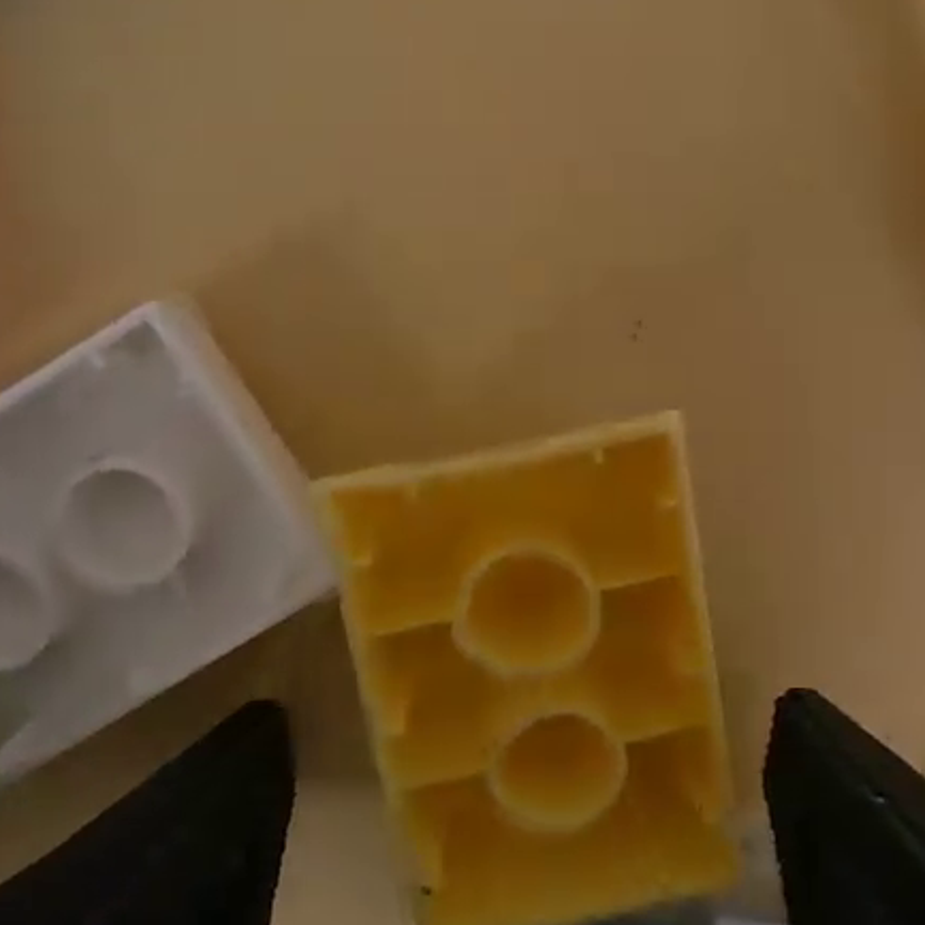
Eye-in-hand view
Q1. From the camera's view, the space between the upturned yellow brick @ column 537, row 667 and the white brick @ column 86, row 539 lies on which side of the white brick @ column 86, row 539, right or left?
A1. right

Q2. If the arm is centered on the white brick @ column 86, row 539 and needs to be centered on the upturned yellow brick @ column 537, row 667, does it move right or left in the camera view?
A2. right

